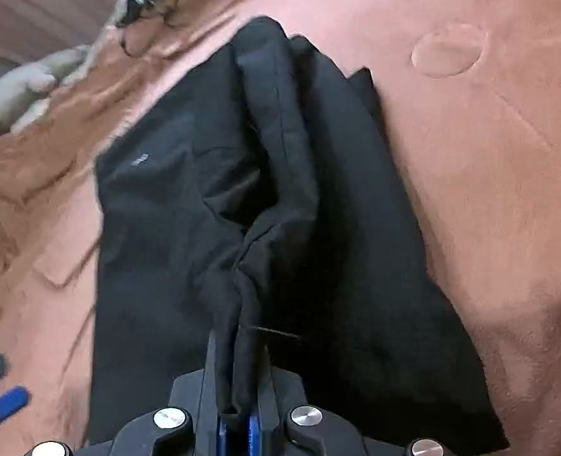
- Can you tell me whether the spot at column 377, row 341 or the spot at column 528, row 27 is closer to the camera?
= spot at column 377, row 341
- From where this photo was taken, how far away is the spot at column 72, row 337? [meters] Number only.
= 0.401
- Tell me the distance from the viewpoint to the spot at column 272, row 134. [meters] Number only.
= 0.188
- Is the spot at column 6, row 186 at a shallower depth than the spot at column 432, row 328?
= no
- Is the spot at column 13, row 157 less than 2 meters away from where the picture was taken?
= yes
